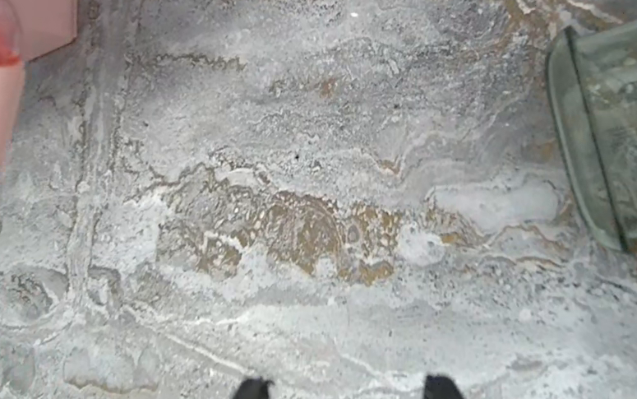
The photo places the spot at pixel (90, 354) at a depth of 28.8 cm.
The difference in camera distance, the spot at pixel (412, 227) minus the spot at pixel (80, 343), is -10.2 cm.
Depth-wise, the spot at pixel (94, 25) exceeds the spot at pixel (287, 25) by 7.4 cm.
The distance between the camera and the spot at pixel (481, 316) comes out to 17.8 cm.
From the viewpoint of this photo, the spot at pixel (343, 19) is 20.6 cm away.
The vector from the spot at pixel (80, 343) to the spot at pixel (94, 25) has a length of 15.1 cm.
